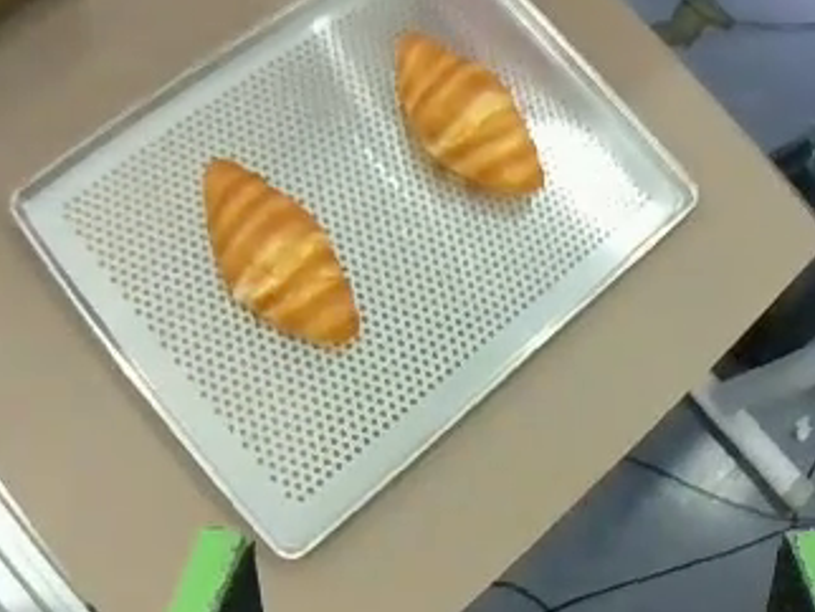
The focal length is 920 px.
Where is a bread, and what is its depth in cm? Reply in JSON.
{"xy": [272, 249], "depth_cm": 55.5}
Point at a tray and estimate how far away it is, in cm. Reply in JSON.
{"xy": [469, 279], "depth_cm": 63.6}
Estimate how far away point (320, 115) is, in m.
0.640
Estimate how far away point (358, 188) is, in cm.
63.2
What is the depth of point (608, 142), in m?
0.699
